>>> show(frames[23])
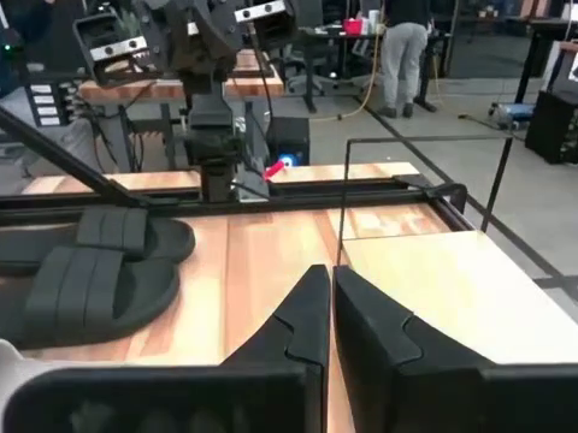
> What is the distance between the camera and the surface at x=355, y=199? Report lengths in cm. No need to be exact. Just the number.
67
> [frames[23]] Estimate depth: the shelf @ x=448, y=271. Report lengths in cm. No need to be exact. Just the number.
45
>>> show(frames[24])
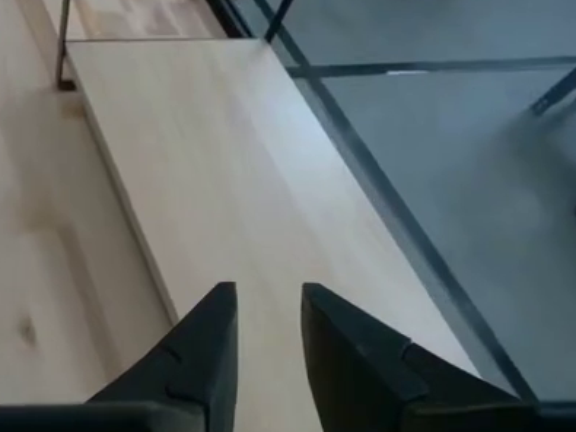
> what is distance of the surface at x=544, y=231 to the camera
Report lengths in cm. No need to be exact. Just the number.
223
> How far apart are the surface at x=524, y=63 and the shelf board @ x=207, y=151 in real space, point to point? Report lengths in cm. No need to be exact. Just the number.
333
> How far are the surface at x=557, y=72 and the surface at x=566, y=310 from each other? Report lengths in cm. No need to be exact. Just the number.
197
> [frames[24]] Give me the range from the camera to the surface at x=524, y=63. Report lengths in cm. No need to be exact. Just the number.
316
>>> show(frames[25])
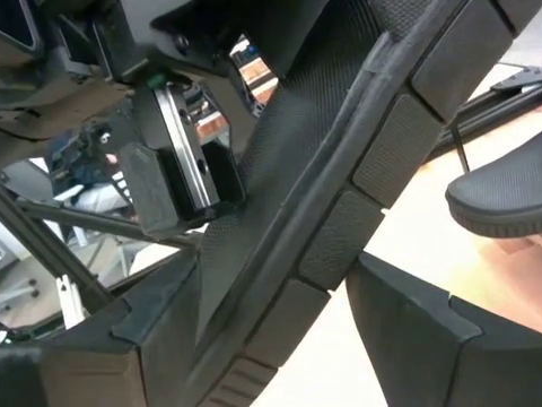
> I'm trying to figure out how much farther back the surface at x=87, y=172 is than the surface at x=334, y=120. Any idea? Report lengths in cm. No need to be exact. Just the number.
145
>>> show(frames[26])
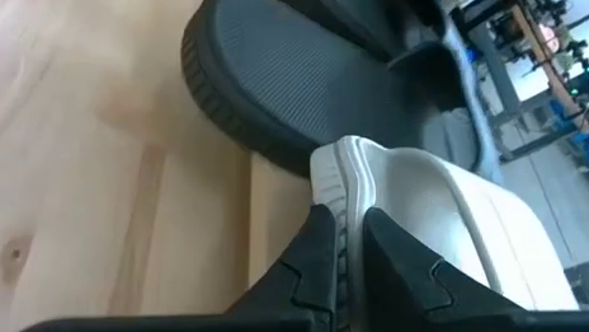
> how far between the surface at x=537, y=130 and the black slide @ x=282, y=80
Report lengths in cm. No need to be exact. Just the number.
413
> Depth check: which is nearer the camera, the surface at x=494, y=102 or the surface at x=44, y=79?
surface at x=44, y=79
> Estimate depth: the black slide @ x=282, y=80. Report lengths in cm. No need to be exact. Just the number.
18
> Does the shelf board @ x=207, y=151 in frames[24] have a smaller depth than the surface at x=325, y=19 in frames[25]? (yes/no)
no
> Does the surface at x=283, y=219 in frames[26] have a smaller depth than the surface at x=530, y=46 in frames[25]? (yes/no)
yes
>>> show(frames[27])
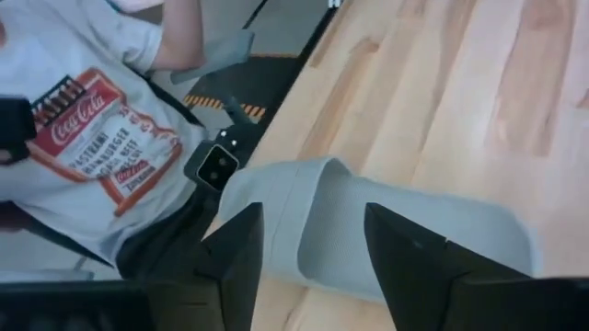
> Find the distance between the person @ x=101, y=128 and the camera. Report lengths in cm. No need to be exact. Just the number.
58
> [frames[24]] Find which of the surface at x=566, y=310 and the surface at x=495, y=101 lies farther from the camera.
surface at x=495, y=101
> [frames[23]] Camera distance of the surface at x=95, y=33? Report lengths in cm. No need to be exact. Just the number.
33
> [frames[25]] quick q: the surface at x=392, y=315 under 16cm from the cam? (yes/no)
yes
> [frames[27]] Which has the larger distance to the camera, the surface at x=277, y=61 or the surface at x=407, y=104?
surface at x=277, y=61
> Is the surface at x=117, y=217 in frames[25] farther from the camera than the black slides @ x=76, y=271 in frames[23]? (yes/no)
yes
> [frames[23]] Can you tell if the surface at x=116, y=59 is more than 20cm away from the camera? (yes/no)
yes
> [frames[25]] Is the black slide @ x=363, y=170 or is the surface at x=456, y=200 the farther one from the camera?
surface at x=456, y=200
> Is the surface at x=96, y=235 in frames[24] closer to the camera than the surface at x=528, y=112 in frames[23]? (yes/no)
yes
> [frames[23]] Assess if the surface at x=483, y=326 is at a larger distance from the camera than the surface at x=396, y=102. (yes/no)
no
